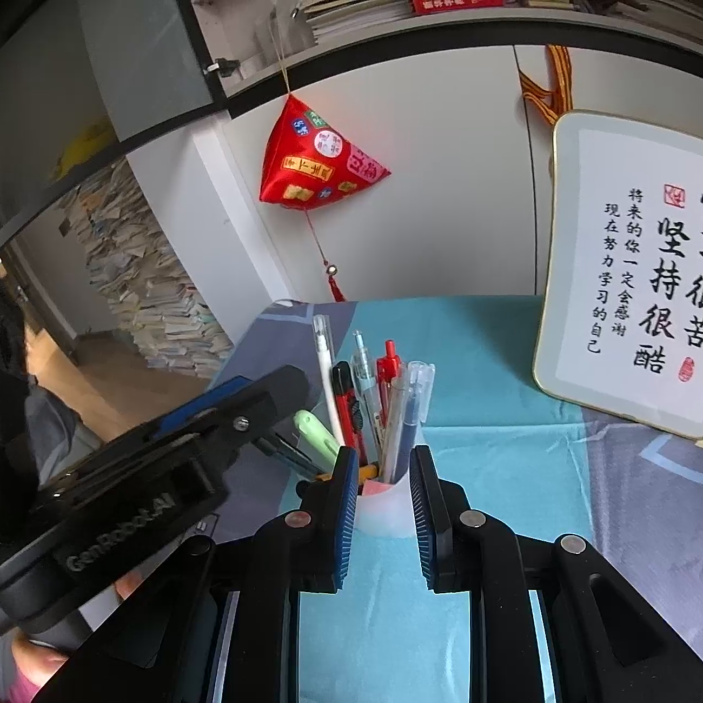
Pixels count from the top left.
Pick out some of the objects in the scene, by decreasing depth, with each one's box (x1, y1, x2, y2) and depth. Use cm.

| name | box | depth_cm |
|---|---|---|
| stack of papers | [58, 158, 233, 378] | 86.2 |
| red triangular hanging ornament | [260, 93, 390, 302] | 38.0 |
| pen | [331, 361, 368, 466] | 19.2 |
| pen | [352, 331, 383, 457] | 18.4 |
| white pen holder | [354, 428, 425, 538] | 18.0 |
| pen | [376, 340, 401, 427] | 17.8 |
| pen | [380, 375, 406, 483] | 16.9 |
| pen | [393, 361, 435, 482] | 15.2 |

